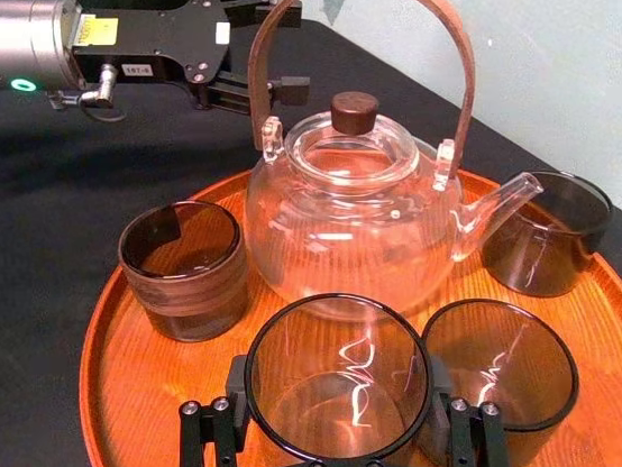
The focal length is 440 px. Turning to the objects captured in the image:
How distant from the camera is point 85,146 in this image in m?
0.465

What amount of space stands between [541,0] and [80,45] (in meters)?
0.379

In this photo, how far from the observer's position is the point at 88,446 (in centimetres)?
21.1

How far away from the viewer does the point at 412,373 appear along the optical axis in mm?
174

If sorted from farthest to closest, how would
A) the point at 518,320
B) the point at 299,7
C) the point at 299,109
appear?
the point at 299,109 > the point at 299,7 > the point at 518,320

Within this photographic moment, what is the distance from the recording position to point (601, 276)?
0.959 feet

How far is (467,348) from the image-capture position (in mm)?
230

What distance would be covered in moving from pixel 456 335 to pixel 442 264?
5.6 centimetres

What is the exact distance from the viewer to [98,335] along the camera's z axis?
26.7 centimetres

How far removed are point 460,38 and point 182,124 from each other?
367 mm

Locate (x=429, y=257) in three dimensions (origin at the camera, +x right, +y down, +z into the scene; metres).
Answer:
(0.069, 0.014, 0.257)

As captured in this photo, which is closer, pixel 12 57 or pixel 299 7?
pixel 12 57

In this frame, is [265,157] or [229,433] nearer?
[229,433]

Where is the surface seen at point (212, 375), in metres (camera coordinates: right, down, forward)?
(-0.056, 0.082, 0.254)

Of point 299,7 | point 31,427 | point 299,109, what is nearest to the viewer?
point 31,427

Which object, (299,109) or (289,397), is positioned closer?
(289,397)

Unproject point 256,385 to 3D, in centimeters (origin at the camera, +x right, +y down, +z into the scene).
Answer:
(-2.1, 5.8, 16.9)

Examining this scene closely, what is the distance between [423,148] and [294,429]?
176 mm

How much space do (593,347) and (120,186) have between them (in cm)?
39.0

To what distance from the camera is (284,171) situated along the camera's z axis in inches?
10.39

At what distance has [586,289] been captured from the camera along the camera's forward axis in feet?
0.957

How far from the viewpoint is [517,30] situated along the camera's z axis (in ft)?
1.390

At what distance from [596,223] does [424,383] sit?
178mm
